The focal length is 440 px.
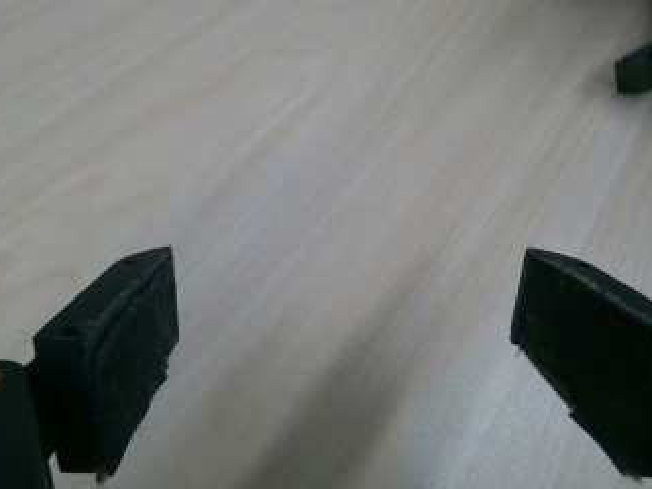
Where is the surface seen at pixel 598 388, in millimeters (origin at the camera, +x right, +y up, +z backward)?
(46, -24, -76)

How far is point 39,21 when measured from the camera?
0.19 m

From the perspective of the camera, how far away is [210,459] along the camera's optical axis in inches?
4.81

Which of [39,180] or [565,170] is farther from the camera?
[565,170]

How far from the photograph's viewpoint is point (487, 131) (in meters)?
0.19

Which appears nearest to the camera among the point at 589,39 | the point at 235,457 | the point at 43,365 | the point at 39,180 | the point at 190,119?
the point at 43,365

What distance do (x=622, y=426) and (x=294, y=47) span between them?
7.16 inches

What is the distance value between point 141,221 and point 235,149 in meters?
0.04

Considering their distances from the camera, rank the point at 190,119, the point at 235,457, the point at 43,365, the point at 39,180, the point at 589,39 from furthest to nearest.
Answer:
the point at 589,39 → the point at 190,119 → the point at 39,180 → the point at 235,457 → the point at 43,365

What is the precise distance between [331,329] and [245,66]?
11.9 centimetres

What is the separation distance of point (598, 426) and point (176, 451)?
103 millimetres

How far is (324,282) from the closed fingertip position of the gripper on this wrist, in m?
0.04

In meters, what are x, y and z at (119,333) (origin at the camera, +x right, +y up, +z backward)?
(-0.033, -0.014, -0.068)

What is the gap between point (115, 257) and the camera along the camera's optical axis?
0.472ft

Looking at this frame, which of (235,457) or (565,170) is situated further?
(565,170)

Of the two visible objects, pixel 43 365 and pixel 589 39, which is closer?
pixel 43 365

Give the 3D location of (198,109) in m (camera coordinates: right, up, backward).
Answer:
(-0.051, 0.054, -0.175)

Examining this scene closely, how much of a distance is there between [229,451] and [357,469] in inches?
1.45

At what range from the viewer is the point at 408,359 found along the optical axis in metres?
0.14

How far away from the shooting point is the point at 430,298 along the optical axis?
15.2 centimetres

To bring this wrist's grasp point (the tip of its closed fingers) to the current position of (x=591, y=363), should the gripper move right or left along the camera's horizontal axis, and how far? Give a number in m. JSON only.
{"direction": "right", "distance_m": 0.040}

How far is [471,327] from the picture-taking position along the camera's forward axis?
149mm

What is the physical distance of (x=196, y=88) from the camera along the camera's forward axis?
0.590 ft

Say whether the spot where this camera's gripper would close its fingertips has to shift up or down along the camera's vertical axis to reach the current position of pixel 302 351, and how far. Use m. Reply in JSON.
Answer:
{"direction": "down", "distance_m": 0.026}

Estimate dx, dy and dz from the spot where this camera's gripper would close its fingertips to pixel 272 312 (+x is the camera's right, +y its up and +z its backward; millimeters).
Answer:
(-22, -14, -29)

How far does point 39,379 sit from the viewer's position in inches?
2.40

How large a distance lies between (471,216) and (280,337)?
0.278 ft
